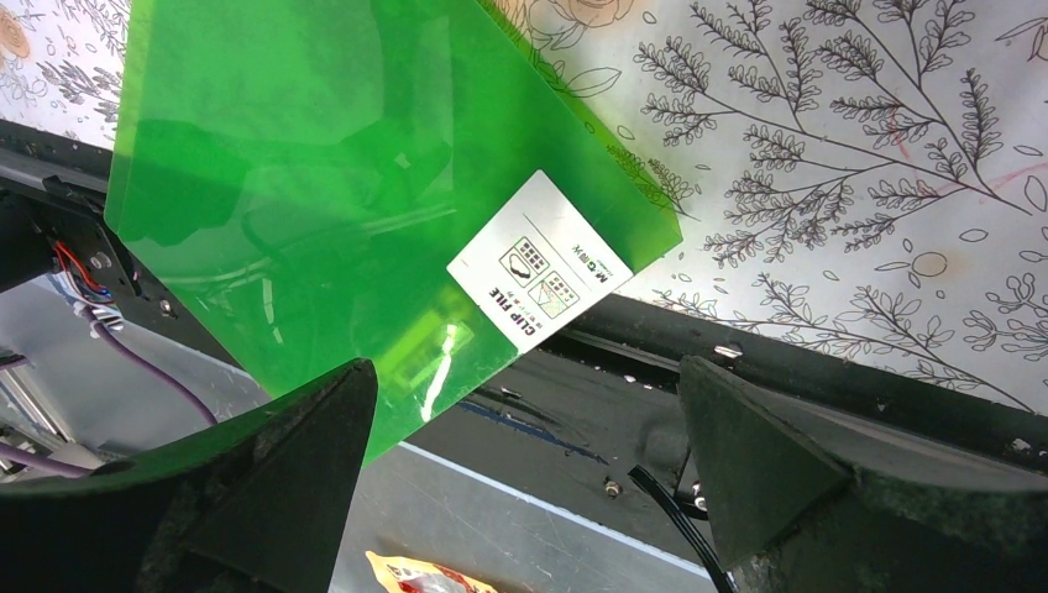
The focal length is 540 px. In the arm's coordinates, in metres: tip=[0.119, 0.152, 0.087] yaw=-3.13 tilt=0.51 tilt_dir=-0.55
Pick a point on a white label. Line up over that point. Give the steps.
White label: pixel (536, 268)
Where the gripper would land: (606, 257)
Offset right in the picture ≈ -0.028 m
Offset up in the picture ≈ -0.012 m
Picture right, in the arm's axes = (cos(yaw), sin(yaw)) = (cos(-3.13), sin(-3.13)) = (-1.000, -0.012)
Picture up, in the arm's axes = (-sin(yaw), cos(yaw)) = (0.012, -1.000)
Move = offset right × picture right + offset up × picture up = -0.028 × (-1.000, -0.012) + (-0.012) × (0.012, -1.000) = (0.028, 0.012) m
New position = tip + move = (0.119, 0.152) + (0.028, 0.012) = (0.147, 0.164) m
Length of the move = √(0.028² + 0.012²) = 0.030 m
Already lined up (within 0.02 m)? 0.030 ≥ 0.02, so no
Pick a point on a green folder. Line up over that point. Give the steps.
Green folder: pixel (340, 126)
Where the gripper would land: (606, 257)
Offset right in the picture ≈ -0.132 m
Offset up in the picture ≈ 0.030 m
Picture right, in the arm's axes = (cos(yaw), sin(yaw)) = (cos(-3.13), sin(-3.13)) = (-1.000, -0.012)
Picture up, in the arm's axes = (-sin(yaw), cos(yaw)) = (0.012, -1.000)
Move = offset right × picture right + offset up × picture up = -0.132 × (-1.000, -0.012) + 0.030 × (0.012, -1.000) = (0.132, -0.028) m
New position = tip + move = (0.119, 0.152) + (0.132, -0.028) = (0.251, 0.124) m
Length of the move = √(0.132² + (-0.028)²) = 0.135 m
Already lined up (within 0.02 m)? 0.135 ≥ 0.02, so no
